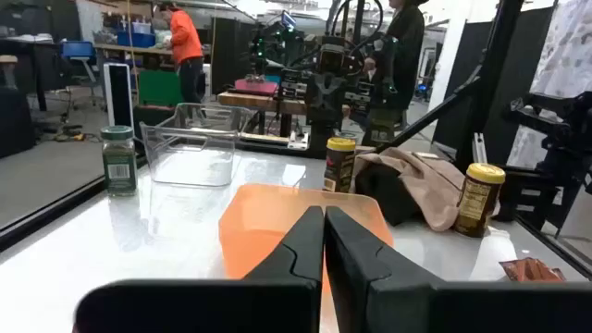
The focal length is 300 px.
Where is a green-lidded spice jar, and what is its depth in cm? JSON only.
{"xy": [117, 149], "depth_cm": 45.5}
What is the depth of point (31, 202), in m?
2.054
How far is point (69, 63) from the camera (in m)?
3.994
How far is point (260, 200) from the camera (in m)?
0.413
